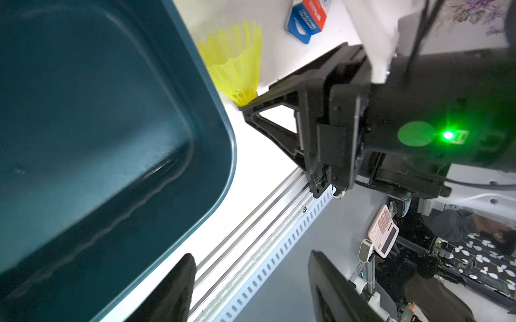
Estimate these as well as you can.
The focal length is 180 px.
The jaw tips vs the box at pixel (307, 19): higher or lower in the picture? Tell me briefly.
In the picture, the jaw tips appear lower than the box at pixel (307, 19).
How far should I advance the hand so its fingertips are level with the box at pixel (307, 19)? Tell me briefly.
Approx. 8.0in.
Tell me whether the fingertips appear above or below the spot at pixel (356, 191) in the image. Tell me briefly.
In the image, the fingertips are below the spot at pixel (356, 191).
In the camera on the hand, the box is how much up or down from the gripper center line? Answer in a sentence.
I'd say 5.1in up.
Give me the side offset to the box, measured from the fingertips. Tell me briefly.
Around 2.5in to the right.
